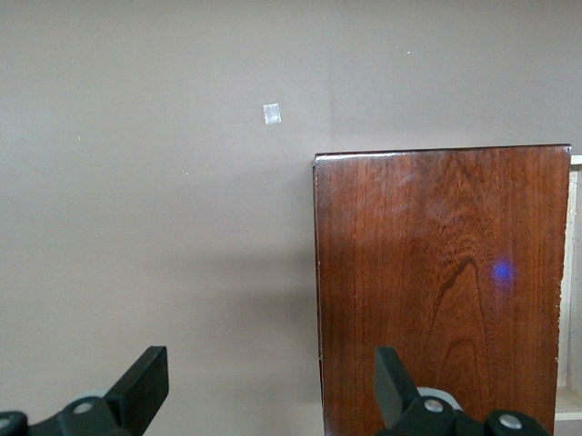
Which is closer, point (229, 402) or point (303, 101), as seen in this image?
point (303, 101)

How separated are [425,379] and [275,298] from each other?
27.6 cm

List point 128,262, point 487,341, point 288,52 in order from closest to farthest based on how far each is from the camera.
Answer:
point 487,341 → point 288,52 → point 128,262

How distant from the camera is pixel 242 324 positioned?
1.970 ft

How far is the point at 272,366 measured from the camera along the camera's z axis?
0.610m

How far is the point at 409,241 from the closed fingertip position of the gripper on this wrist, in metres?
0.243

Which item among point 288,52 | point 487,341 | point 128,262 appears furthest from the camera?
point 128,262

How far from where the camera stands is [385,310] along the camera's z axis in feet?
1.230

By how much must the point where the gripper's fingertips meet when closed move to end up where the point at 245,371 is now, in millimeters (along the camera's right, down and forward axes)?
(-73, 200, 448)

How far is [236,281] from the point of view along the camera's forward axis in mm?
590

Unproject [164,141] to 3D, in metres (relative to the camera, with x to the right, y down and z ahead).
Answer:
(-0.207, -0.129, 0.561)

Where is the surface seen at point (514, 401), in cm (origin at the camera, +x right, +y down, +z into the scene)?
(24.5, 19.9, 38.8)

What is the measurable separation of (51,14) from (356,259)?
1.938 feet

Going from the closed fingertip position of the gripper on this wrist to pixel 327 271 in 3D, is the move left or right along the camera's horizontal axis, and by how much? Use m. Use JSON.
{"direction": "right", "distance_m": 0.046}

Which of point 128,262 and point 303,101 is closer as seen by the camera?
point 303,101

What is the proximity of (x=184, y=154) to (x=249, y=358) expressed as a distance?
361 mm

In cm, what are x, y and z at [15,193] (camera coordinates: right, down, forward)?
(-46.0, -4.7, 57.8)

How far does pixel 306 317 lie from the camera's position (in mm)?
596

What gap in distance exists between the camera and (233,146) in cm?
56.0

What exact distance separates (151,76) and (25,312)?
0.458 metres

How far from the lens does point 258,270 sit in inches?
23.11

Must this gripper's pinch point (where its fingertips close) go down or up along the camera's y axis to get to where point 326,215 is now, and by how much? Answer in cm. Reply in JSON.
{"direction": "up", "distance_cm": 6.9}

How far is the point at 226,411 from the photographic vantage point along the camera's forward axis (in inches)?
24.55

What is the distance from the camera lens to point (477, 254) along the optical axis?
1.200 ft

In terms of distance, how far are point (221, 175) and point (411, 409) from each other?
1.653 feet

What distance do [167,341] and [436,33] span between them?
662 millimetres

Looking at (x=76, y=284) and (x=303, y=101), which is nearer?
(x=303, y=101)
